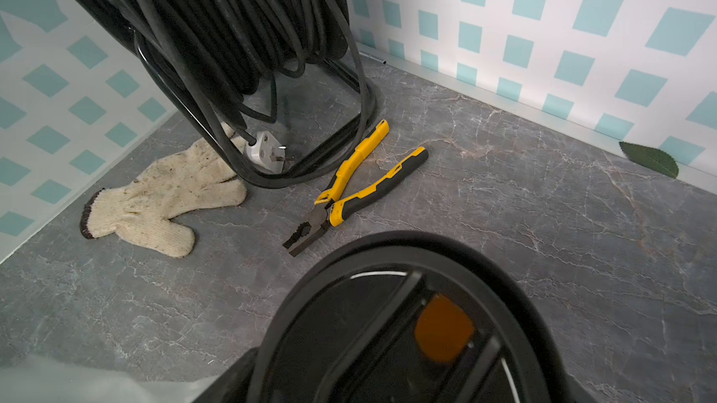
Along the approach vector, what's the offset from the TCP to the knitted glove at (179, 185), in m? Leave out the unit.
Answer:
0.264
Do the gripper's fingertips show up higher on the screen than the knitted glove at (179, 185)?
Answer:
no
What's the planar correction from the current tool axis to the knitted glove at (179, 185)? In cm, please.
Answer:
27.3 left, 4.3 down
